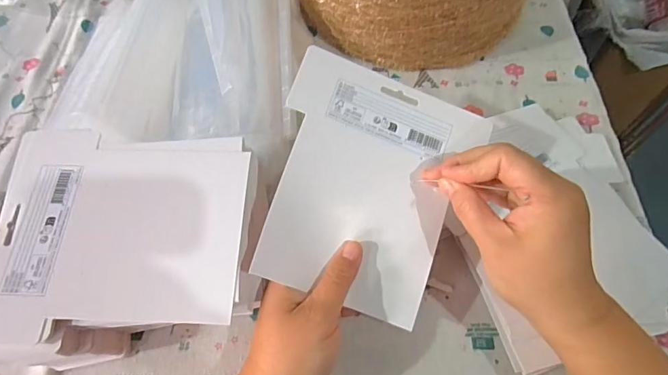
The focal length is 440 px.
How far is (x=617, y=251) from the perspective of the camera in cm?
39.5

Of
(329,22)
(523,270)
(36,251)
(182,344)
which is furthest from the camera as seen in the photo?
(329,22)

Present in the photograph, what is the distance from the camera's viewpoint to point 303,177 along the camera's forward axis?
326mm

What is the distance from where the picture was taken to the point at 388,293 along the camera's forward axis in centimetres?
32.9

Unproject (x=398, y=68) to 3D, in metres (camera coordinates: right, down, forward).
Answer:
(0.072, -0.133, 0.485)

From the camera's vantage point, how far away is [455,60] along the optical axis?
48.1 centimetres

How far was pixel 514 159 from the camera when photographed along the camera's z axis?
276 mm

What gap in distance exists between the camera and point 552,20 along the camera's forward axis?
0.53 m

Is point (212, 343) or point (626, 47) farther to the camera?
point (626, 47)

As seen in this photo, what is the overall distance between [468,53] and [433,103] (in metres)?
0.16

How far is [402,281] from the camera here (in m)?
0.33

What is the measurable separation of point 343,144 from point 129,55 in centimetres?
24.6

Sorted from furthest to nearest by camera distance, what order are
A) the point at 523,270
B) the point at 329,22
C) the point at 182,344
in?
the point at 329,22
the point at 182,344
the point at 523,270

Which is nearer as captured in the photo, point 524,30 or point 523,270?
point 523,270

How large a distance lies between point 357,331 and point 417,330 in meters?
0.05

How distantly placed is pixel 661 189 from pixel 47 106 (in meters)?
1.62

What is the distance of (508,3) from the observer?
436 millimetres

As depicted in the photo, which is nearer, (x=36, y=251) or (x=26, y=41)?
(x=36, y=251)

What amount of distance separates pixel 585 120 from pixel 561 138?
4.9 cm

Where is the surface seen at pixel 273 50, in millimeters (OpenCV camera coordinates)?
(-63, -142, 447)

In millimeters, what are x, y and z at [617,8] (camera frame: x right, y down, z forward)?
(753, -477, 1163)

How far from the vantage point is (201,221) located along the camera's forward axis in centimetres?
32.2

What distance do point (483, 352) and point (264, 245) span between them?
0.641ft
